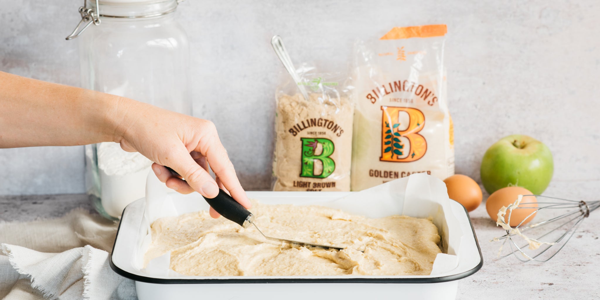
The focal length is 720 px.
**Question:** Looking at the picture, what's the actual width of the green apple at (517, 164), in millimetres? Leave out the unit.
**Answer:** 87

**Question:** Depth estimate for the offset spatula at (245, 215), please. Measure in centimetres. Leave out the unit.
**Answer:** 68

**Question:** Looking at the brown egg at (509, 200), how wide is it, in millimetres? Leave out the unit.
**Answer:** 45

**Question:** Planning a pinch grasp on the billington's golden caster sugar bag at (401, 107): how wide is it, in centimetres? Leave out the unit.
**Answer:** 11

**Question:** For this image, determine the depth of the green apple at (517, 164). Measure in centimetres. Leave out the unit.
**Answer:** 86

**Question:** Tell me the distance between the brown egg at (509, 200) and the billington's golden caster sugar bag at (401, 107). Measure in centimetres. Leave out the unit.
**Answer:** 16

